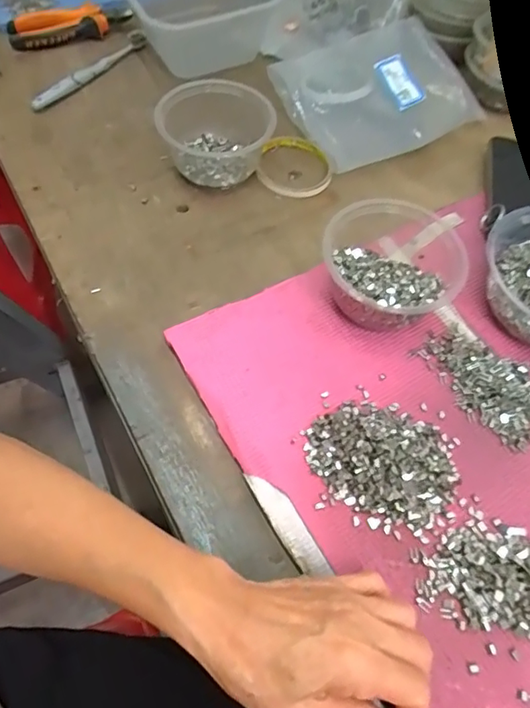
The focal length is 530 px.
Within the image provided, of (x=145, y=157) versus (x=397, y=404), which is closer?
(x=397, y=404)

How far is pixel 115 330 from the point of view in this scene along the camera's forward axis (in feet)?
1.49

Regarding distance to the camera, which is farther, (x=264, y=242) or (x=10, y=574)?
(x=10, y=574)

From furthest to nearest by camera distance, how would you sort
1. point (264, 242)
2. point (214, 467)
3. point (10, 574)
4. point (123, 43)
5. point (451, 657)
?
point (10, 574), point (123, 43), point (264, 242), point (214, 467), point (451, 657)

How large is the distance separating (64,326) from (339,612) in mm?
1014

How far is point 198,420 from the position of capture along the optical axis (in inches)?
16.31

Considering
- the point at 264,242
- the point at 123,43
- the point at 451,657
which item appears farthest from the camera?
the point at 123,43

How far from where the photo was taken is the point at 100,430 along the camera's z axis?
1091 millimetres

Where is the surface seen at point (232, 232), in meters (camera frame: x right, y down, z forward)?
(-0.032, -0.119, 0.517)

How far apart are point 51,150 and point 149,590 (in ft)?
1.53

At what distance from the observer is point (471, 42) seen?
0.63 metres

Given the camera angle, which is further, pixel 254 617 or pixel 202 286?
pixel 202 286

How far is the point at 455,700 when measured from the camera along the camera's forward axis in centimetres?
31.9

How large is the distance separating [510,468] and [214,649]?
0.26 meters

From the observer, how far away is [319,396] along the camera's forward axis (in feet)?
1.37

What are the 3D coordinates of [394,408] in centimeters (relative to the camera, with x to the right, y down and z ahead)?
(10.2, 4.3, 41.5)

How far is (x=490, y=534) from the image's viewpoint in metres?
0.37

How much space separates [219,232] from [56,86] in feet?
0.89

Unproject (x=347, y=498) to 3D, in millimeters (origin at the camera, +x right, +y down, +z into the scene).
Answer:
(59, 103, 376)

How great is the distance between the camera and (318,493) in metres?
0.38

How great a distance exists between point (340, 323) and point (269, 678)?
277mm

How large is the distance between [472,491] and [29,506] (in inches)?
11.75

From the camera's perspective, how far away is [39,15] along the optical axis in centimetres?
63.5
